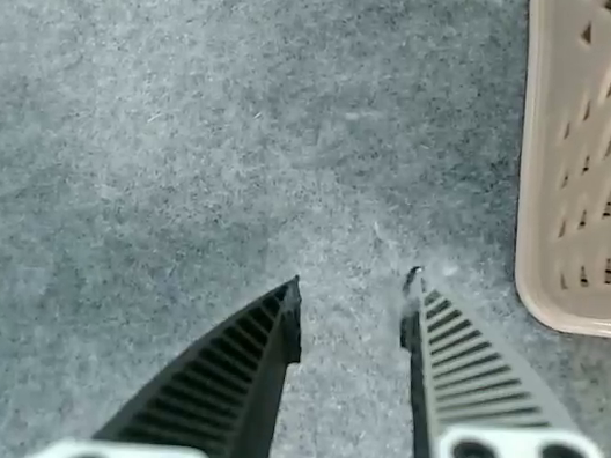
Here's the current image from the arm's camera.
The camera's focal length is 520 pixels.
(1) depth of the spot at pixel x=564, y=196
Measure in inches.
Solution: 6.5
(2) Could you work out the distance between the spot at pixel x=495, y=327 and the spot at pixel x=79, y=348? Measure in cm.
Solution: 15.2
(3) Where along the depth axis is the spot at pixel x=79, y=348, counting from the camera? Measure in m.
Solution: 0.200
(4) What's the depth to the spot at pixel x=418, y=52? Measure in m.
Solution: 0.205
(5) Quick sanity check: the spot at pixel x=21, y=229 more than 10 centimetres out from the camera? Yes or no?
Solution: yes
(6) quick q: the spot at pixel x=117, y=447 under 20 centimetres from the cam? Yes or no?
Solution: yes
